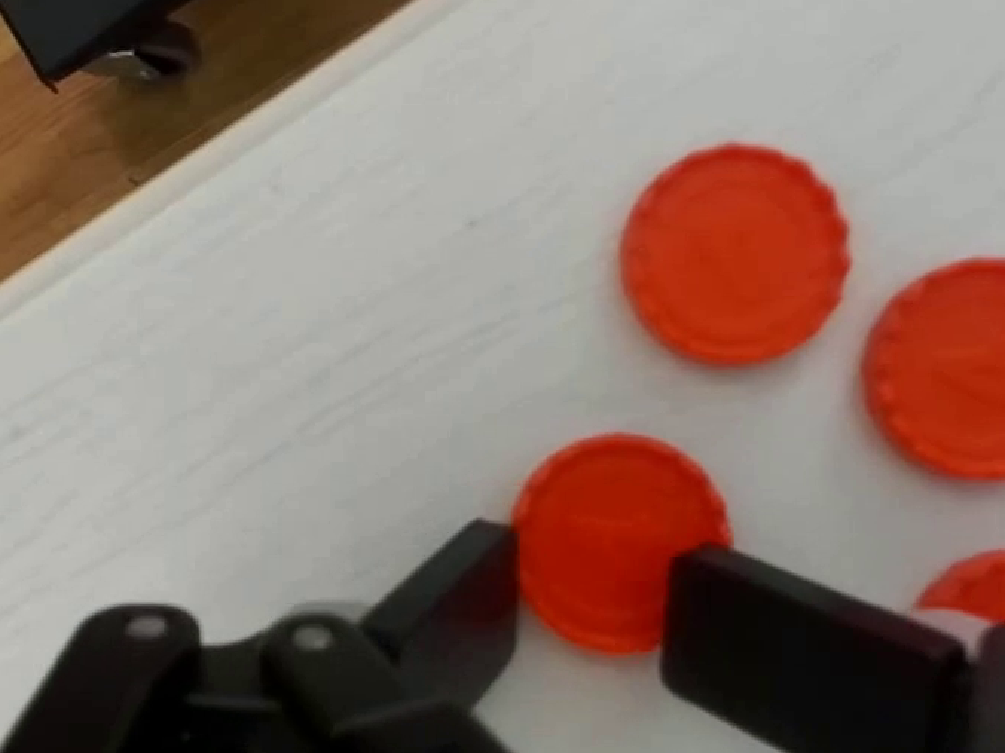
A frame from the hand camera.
Set the gripper width for the orange discs: how wide is it in cm? Return JSON. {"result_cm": 3.2}
What depth does the camera see the orange discs at in cm? Return JSON. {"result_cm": 15.5}
